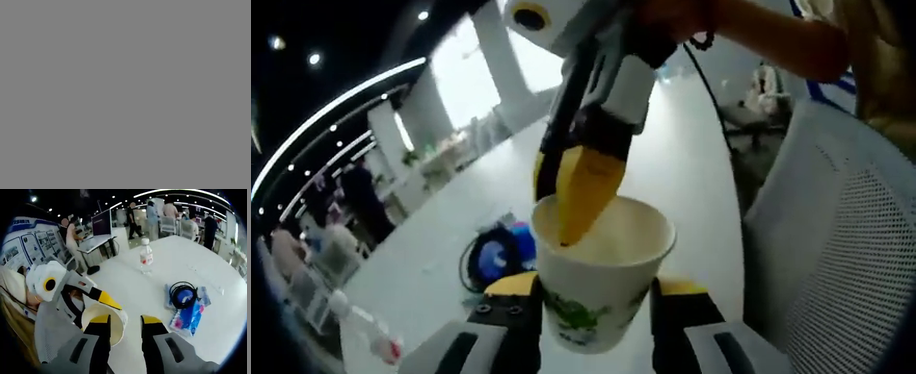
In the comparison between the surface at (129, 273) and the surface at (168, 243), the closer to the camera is the surface at (129, 273).
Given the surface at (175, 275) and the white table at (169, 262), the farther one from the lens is the white table at (169, 262).
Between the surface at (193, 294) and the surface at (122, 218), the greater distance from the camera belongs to the surface at (122, 218).
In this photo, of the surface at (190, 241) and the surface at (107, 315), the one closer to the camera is the surface at (107, 315).
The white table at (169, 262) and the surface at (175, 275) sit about 12.2 cm from each other.
